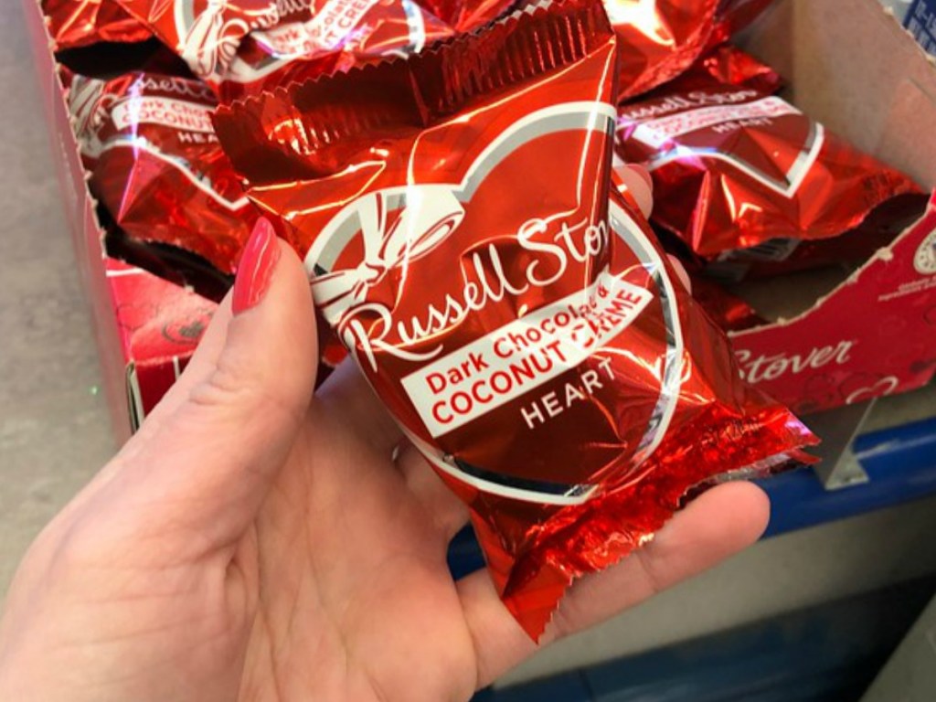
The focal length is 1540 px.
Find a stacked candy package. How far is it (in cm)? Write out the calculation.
Pixel: (162, 164)
Edge pixels: (81, 76), (235, 269)
Apparent span = √((235 − 81)² + (269 − 76)²) = 247 px
Physical span ≈ 5.8 cm
Distance = focal length × physical span ÷ apparent span = 1540 × 5.8 ÷ 247 = 36.2 cm
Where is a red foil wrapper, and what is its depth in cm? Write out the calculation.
Pixel: (759, 176)
Edge pixels: (619, 114), (891, 235)
Apparent span = √((891 − 619)² + (235 − 114)²) = 298 px
Physical span ≈ 7.1 cm
Distance = focal length × physical span ÷ apparent span = 1540 × 7.1 ÷ 298 = 36.7 cm
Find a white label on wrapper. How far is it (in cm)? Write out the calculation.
Pixel: (522, 355)
Edge pixels: (418, 409), (646, 289)
Apparent span = √((646 − 418)² + (409 − 289)²) = 258 px
Physical span ≈ 4.9 cm
Distance = focal length × physical span ÷ apparent span = 1540 × 4.9 ÷ 258 = 29.2 cm
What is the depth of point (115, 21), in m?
0.399
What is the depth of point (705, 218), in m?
0.359
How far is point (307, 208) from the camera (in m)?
0.293
